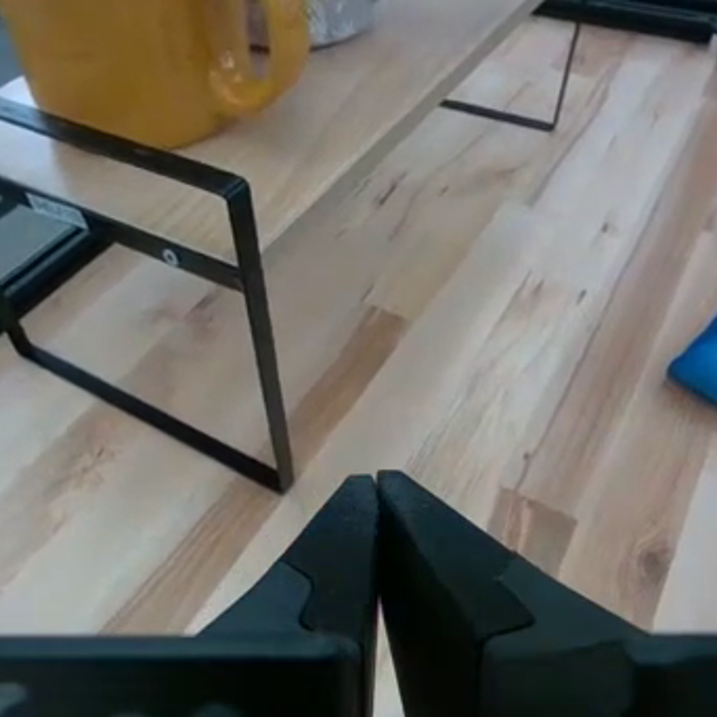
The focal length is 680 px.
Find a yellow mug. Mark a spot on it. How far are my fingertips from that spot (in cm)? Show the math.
Where the fingertips would meet: pixel (372, 503), depth ~ 11.0 cm
Yellow mug: pixel (137, 63), depth ~ 26.1 cm
Forward = object depth - fingertip depth = 26.1 - 11.0 = 15.1 cm
Right of the fingertips ~ -7.6 cm
Down from the fingertips ~ -14.3 cm
Total distance = sqrt(forward**2 + right**2 + down**2) = sqrt(15.1**2 + (-7.6)**2 + (-14.3)**2) = 22.1 cm
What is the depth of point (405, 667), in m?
0.086
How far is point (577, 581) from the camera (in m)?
0.313
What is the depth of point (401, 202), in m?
0.510
